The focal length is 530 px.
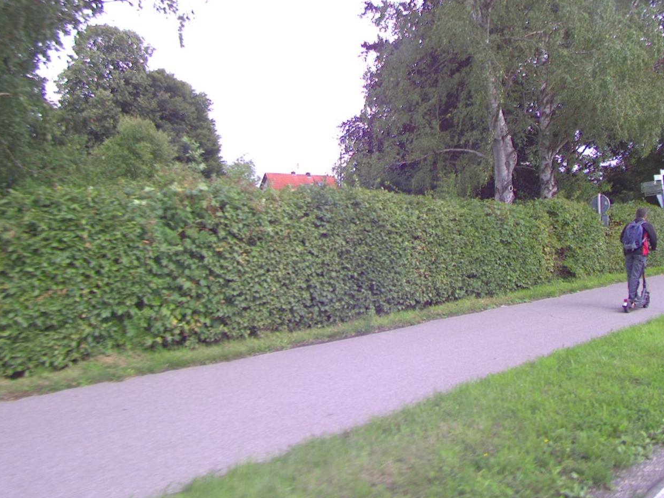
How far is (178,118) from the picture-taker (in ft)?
176

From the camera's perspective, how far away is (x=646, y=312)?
9994mm

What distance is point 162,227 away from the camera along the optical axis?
7.21 m

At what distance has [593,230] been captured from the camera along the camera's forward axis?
51.9 feet

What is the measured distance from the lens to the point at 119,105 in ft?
160

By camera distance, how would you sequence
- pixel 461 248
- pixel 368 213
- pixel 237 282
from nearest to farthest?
pixel 237 282, pixel 368 213, pixel 461 248

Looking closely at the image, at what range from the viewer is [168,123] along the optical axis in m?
51.7

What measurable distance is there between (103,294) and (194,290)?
1.22 m

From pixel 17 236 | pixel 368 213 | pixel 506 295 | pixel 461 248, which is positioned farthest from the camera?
pixel 506 295

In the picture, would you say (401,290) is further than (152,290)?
Yes

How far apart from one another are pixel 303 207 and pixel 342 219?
84 cm

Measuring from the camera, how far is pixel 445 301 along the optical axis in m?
11.3

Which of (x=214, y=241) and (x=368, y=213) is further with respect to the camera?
(x=368, y=213)

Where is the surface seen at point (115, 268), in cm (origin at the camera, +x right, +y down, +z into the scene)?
(-274, 24, 666)

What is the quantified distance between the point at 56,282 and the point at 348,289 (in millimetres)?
4641

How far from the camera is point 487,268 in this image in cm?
1216

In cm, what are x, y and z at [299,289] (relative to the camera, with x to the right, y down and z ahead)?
(-53, 62, 845)

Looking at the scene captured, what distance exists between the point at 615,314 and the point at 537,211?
4496 millimetres

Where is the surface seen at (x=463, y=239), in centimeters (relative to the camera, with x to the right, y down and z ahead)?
(288, -21, 1161)

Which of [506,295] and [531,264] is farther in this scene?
[531,264]

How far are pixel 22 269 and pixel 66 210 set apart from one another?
83cm

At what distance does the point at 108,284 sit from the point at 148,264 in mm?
564

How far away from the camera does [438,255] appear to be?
10.8 m
